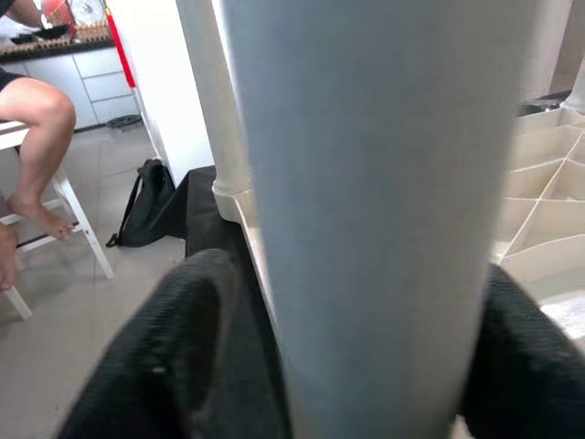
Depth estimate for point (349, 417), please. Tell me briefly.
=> About 6.4 cm.
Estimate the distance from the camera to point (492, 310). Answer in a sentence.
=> It's 6.3 cm away.
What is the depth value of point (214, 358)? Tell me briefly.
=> Around 7.2 cm.
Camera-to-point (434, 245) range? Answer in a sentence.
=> Its depth is about 5.7 cm.
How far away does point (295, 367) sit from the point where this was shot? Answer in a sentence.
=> I'd say 6.8 cm.
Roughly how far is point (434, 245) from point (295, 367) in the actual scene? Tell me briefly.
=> ~3.4 cm
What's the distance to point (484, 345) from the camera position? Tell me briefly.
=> Approximately 6.2 cm.
